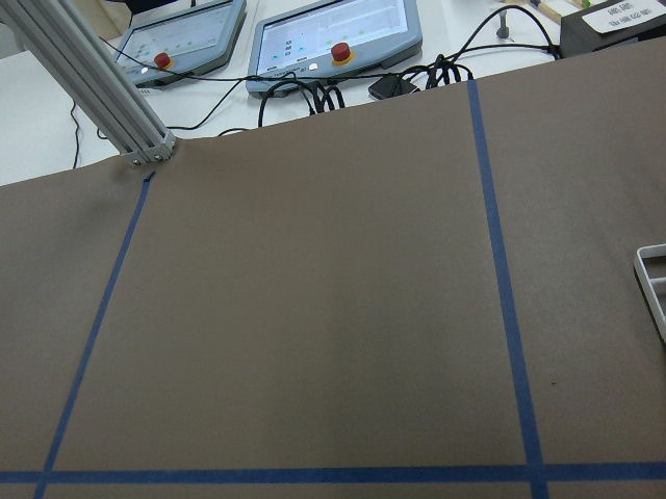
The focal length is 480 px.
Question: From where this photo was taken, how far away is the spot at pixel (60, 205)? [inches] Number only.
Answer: 25.0

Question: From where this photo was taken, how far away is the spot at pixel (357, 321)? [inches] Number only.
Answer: 15.9

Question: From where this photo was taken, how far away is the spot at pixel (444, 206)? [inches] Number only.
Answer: 17.4

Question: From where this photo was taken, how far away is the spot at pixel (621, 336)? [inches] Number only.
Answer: 13.1

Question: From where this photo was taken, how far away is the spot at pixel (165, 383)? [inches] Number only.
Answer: 16.8

